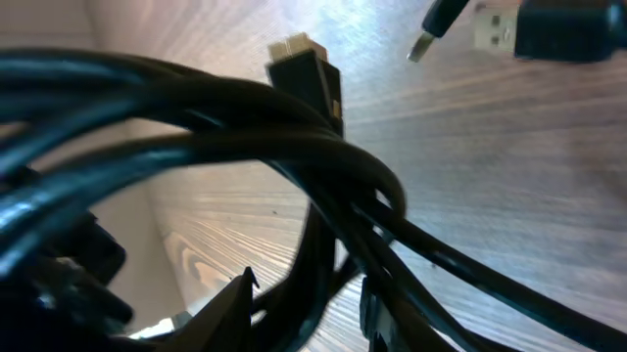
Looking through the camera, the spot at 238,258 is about 44.1 cm away.
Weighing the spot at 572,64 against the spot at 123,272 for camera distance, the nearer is the spot at 572,64.
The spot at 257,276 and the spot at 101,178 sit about 38.0 cm from each other.
